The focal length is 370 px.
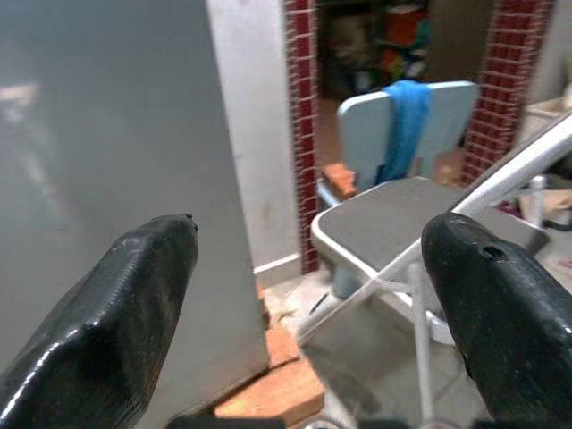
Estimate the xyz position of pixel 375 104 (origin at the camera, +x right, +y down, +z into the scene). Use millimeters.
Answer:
(197, -255, 839)

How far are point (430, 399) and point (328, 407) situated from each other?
0.305 meters

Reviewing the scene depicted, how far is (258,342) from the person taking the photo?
0.729m

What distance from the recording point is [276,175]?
1.052 meters

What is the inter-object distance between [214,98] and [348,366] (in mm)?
811

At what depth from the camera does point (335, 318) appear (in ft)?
2.761

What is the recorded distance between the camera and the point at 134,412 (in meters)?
0.070

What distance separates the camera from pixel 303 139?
1015mm

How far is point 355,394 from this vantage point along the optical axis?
0.918 m

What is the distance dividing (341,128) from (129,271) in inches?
32.77

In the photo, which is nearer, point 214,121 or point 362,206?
point 214,121

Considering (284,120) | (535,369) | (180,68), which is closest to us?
(535,369)

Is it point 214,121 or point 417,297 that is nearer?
point 214,121

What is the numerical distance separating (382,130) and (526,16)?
0.834 metres

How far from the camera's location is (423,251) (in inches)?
4.14

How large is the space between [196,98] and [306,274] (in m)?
0.930

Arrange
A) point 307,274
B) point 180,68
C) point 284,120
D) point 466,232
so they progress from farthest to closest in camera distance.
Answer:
1. point 307,274
2. point 284,120
3. point 180,68
4. point 466,232

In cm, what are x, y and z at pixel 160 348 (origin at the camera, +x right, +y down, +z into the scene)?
(-2.8, 2.9, 7.8)

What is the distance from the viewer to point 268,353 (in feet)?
2.516

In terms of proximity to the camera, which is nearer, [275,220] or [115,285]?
[115,285]

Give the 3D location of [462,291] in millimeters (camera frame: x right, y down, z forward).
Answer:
(39, 17, 83)

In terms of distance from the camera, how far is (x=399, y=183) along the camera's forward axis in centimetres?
94.3

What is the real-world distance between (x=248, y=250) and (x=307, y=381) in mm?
353
